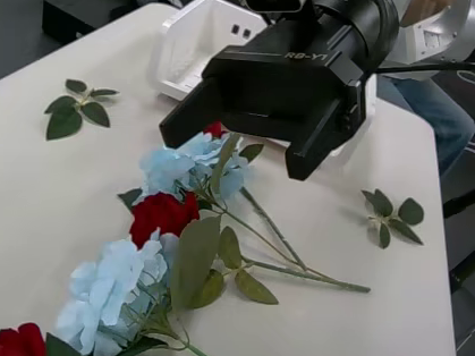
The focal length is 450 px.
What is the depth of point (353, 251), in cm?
61.5
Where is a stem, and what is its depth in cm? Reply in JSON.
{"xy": [196, 352], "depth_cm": 43.9}
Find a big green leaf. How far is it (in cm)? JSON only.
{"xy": [196, 251], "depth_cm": 46.2}
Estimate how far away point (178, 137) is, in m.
0.322
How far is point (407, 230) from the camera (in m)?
0.674
